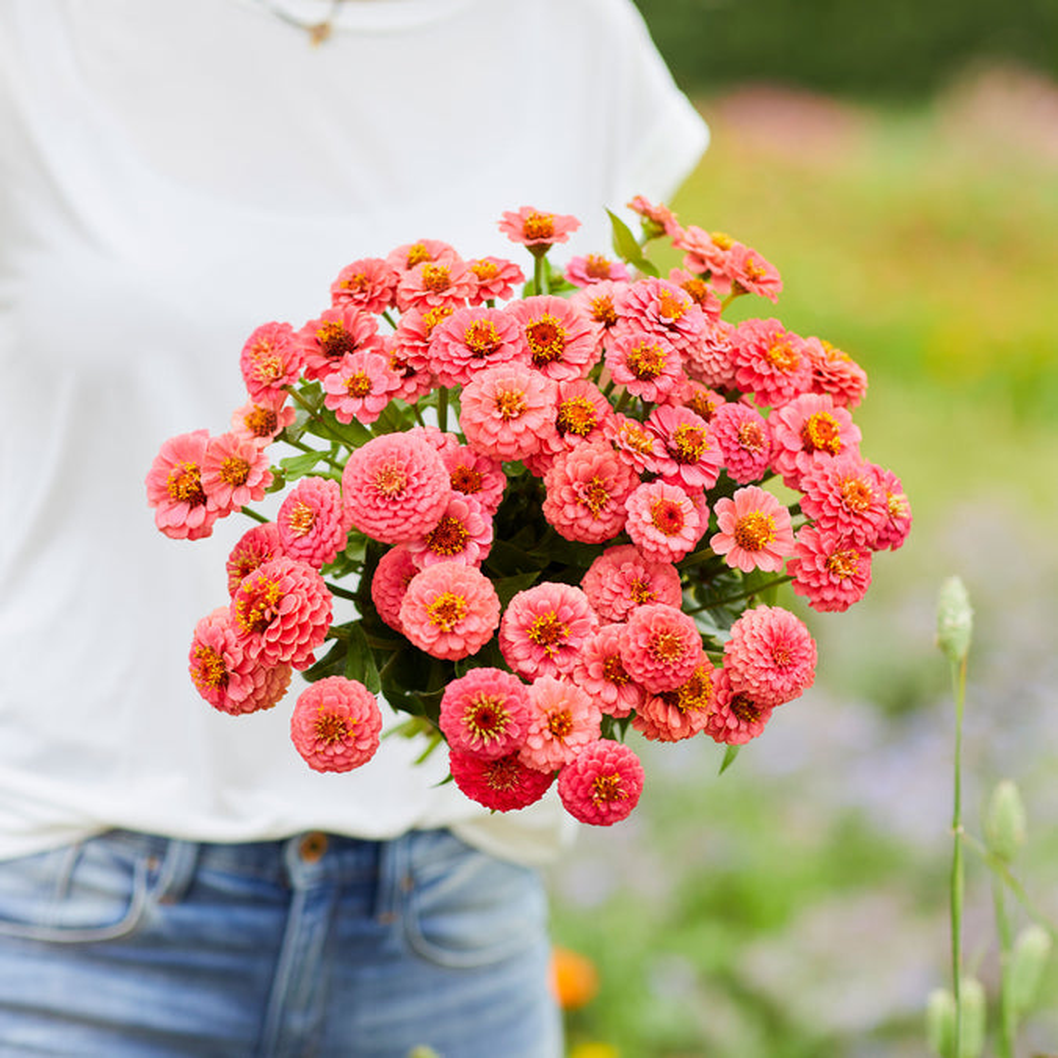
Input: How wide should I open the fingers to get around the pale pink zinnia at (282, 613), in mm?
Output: It's about 41 millimeters across.
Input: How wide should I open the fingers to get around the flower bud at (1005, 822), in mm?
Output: It's about 17 millimeters across.
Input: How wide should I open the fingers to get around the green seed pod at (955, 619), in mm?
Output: It's about 15 millimeters across.
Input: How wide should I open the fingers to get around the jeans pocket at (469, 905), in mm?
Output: It's about 91 millimeters across.
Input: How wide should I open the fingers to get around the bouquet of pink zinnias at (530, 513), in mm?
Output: It's about 298 millimeters across.
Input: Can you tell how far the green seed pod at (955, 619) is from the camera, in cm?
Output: I'd say 84.9 centimeters.
